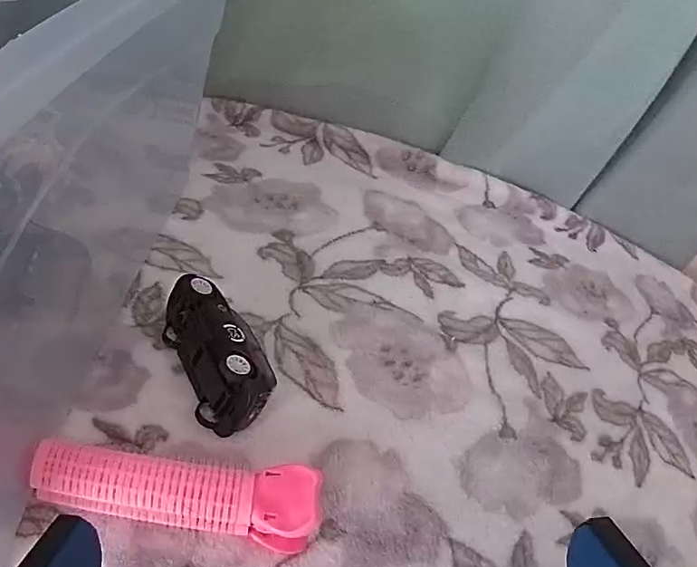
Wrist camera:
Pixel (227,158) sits thirty-five centimetres from the camera.
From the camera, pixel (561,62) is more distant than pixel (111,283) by eight centimetres.
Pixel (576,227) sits thirty-nine centimetres from the camera.
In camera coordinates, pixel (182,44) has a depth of twenty centimetres.
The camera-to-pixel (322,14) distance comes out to thirty-two centimetres.
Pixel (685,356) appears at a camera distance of thirty-four centimetres.
